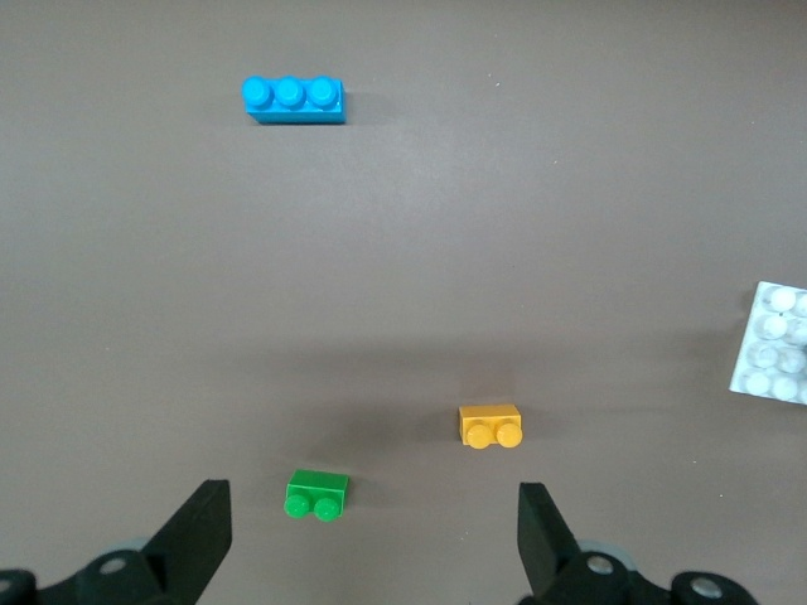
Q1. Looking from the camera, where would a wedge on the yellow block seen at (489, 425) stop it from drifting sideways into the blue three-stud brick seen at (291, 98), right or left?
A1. left

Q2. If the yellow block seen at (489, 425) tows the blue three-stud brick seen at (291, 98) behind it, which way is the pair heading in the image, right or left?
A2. right

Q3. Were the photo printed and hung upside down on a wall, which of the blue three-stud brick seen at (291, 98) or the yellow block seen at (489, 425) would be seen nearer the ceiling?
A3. the yellow block

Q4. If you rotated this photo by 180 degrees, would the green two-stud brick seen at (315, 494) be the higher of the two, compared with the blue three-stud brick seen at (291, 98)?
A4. yes

